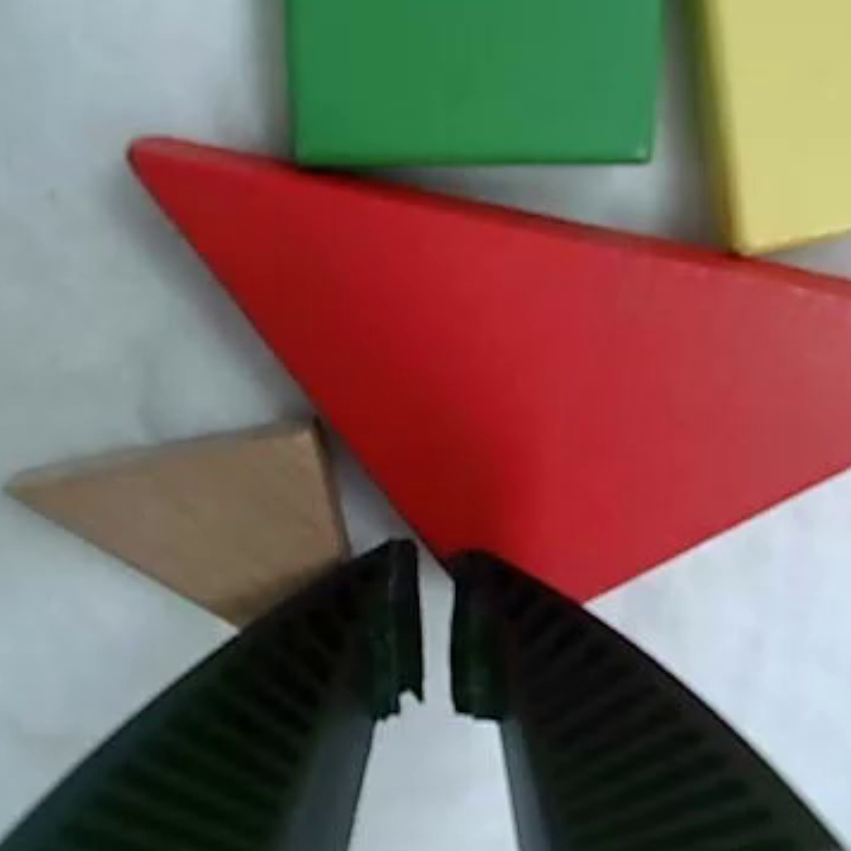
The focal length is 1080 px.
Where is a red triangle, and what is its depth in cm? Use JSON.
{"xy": [585, 373], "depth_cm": 10.7}
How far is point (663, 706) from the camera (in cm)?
9.7
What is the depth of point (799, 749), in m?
0.135
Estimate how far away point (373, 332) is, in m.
0.107
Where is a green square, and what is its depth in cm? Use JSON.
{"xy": [477, 15], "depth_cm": 9.5}
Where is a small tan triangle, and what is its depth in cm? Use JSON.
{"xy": [206, 511], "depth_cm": 12.0}
